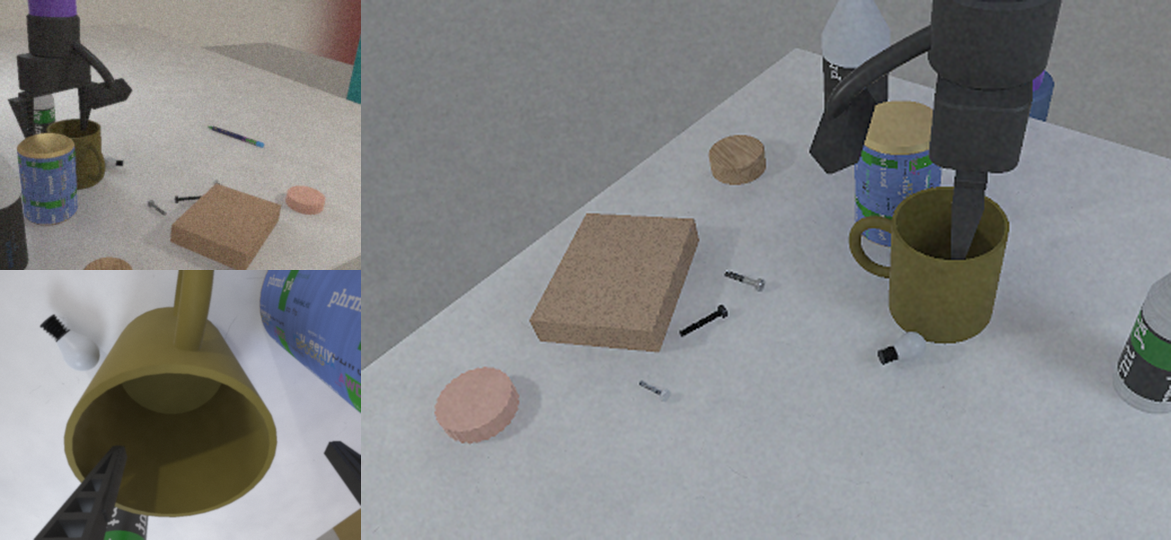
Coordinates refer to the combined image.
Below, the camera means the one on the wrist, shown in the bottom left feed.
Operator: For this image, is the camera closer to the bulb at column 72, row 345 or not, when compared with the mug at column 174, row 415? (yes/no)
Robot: yes
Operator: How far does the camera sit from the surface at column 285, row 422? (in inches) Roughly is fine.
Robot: approx. 8 in
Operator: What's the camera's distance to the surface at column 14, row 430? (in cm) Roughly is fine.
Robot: approx. 19 cm
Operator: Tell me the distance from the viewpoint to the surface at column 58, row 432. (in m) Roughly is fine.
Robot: approx. 0.20 m
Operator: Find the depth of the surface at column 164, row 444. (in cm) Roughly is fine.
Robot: approx. 15 cm
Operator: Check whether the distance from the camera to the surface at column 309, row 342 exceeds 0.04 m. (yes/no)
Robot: yes
